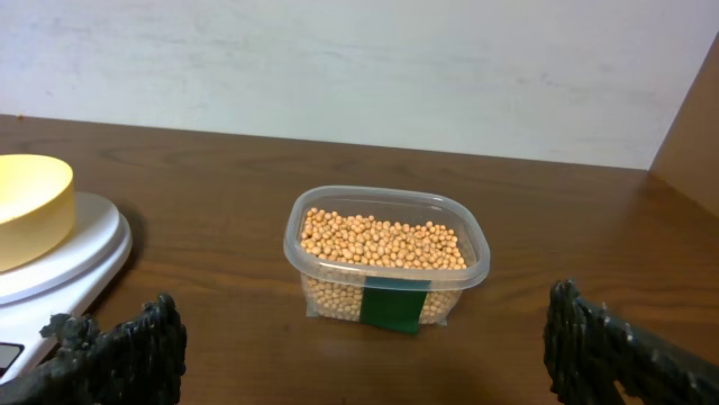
What lateral offset do the fingertips have to make up to be aligned with the scale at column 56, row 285? 22.2 cm to the left
What lateral offset do the fingertips have to make up to be aligned with the pale yellow round bowl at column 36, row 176? 27.7 cm to the left
The pale yellow round bowl: how far in front of the fingers, along the direction the hand points? 21.8 cm
What is the remaining forward travel for the fingers to reach the scale? 14.3 cm
